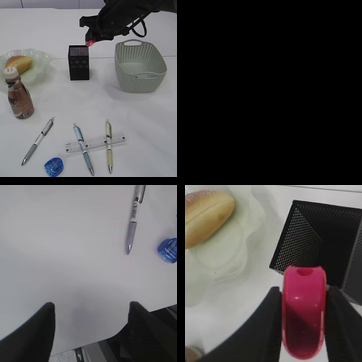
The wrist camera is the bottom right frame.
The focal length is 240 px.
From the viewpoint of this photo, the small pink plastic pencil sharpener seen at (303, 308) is 4.0 inches away.
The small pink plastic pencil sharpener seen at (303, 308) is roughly 0.7 inches across.
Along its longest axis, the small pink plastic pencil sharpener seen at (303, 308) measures 1.6 inches.
